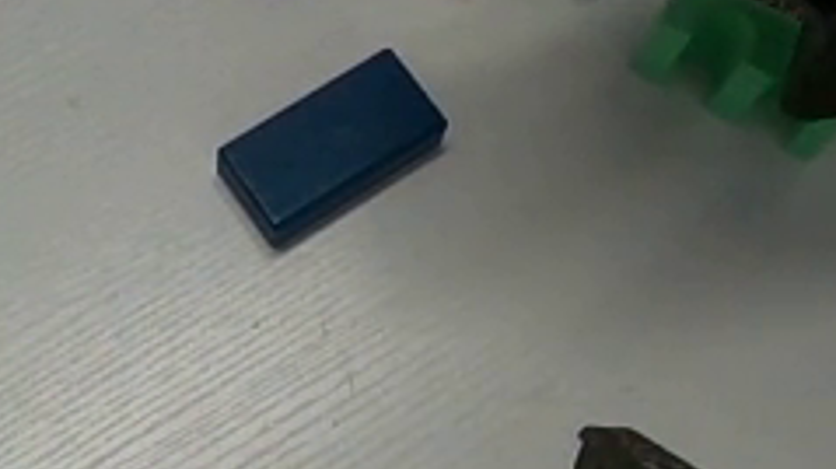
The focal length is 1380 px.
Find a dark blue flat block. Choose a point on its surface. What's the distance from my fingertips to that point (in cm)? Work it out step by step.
Where the fingertips would meet: at (183, 455), depth ≈ 14.9 cm
Dark blue flat block: at (330, 141), depth ≈ 38.3 cm
Ahead = object depth − fingertip depth = 38.3 − 14.9 = 23.4 cm
Right of the fingertips ≈ 3.3 cm
Down from the fingertips ≈ -6.1 cm
Straight-line distance = √(ahead² + right² + down²) = √(23.4² + 3.3² + (-6.1)²) = 24.4 cm
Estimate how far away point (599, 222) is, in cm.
39.4
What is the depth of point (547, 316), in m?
0.385
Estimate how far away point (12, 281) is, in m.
0.382
